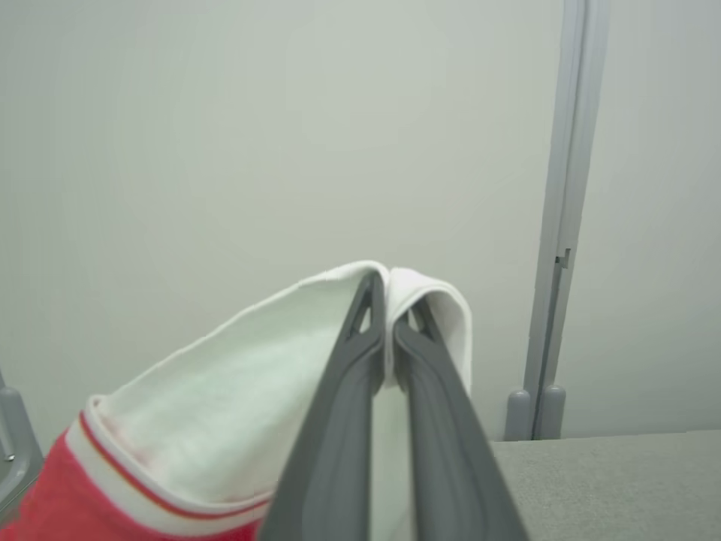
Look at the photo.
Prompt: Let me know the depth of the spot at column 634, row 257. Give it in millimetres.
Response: 588

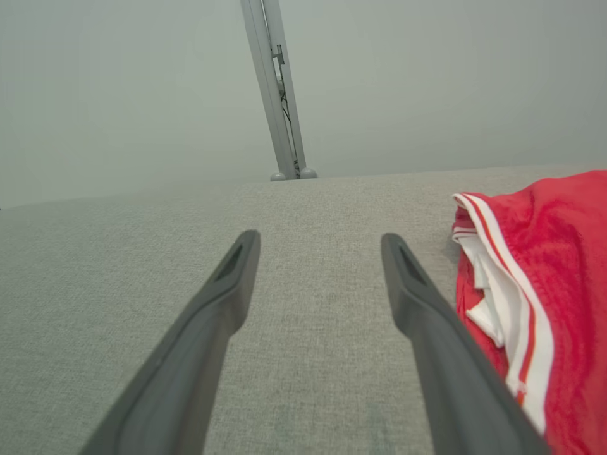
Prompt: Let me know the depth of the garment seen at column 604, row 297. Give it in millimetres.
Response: 138

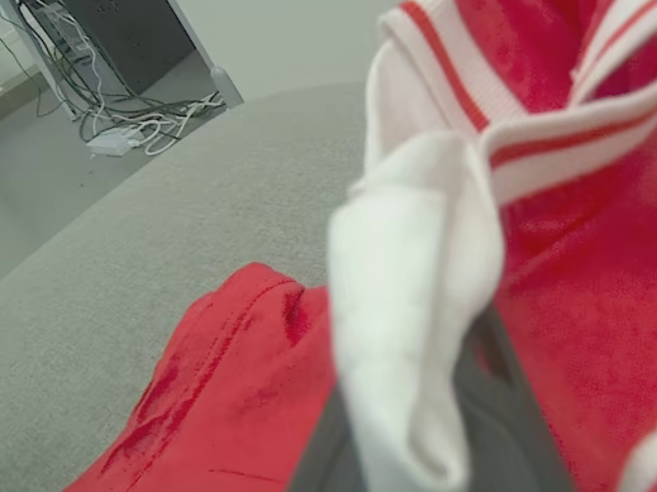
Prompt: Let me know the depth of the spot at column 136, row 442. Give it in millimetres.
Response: 263

